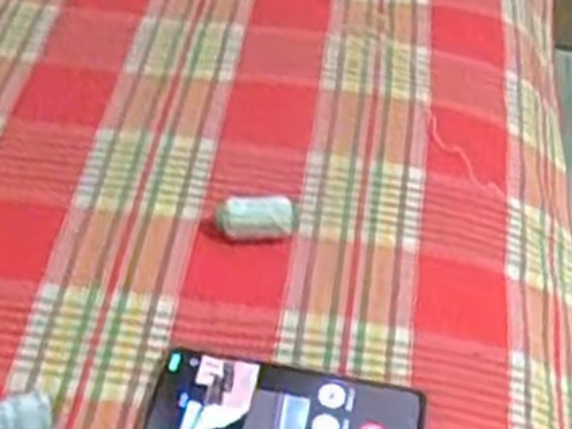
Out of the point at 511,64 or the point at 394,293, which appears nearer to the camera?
the point at 394,293

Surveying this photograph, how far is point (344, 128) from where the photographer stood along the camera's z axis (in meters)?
0.811

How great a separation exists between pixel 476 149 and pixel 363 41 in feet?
0.468

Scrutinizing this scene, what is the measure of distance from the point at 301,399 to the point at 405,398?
63 mm

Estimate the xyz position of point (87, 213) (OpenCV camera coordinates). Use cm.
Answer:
(-13.6, 0.0, 75.7)

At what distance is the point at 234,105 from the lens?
2.770 ft

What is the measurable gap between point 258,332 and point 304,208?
0.103 metres

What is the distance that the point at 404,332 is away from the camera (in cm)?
69.5

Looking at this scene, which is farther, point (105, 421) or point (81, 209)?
point (81, 209)

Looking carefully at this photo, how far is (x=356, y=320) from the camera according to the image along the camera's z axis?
696mm

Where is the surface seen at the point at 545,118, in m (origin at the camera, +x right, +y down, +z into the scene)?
(0.217, -0.081, 0.889)

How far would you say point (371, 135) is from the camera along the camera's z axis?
0.805 meters

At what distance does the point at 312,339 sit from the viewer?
2.257 feet

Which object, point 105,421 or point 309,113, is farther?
point 309,113

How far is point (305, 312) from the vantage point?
2.299 ft

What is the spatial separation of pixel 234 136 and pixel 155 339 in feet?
0.639

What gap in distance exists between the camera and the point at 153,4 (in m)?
0.920

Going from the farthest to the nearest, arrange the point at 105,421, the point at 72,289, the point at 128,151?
the point at 128,151 > the point at 72,289 > the point at 105,421

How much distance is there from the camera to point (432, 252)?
0.757 meters

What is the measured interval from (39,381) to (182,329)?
0.301 ft

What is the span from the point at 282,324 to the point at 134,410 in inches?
4.40

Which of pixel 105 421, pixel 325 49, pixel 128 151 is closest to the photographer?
pixel 105 421

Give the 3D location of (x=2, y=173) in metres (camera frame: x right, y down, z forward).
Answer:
(-0.199, -0.029, 0.783)
